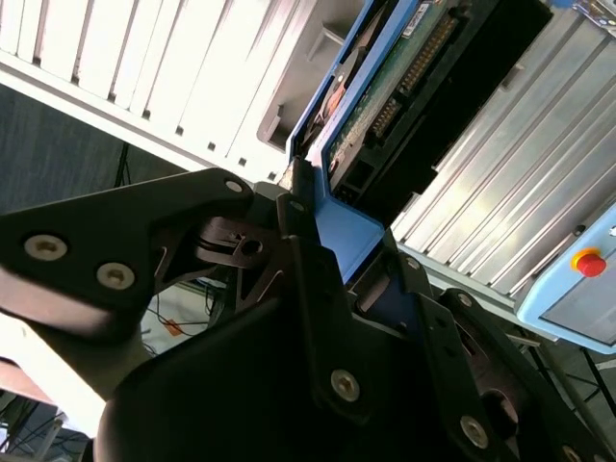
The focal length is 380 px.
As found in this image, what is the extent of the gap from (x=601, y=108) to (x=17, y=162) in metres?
1.549

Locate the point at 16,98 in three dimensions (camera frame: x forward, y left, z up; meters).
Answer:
(1.149, 0.885, 0.397)

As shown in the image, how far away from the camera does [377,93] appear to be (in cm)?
13.1

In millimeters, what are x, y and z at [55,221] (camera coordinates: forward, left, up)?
(72, 48, 1)

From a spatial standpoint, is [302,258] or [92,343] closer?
[92,343]

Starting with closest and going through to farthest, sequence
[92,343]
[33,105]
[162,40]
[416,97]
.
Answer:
[92,343] → [416,97] → [162,40] → [33,105]

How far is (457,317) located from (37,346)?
106mm

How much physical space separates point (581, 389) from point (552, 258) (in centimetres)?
166.6

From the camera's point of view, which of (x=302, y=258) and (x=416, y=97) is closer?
(x=302, y=258)

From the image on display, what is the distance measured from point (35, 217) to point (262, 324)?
4.7 centimetres

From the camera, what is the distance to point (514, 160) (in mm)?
457

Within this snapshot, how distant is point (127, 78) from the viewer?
40.6 centimetres

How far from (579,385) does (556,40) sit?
188.4 cm

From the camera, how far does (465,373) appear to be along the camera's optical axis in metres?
0.083

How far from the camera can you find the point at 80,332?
65 millimetres

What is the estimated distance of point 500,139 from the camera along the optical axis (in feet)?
1.453

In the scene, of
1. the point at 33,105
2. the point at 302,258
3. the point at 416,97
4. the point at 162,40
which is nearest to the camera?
the point at 302,258

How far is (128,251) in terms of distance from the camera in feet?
0.242

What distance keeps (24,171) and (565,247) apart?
5.033 ft

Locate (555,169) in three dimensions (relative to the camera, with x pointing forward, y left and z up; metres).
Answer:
(0.464, -0.306, 0.072)

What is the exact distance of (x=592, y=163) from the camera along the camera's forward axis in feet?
1.507

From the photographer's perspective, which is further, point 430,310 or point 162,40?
point 162,40

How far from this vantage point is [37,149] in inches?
48.73
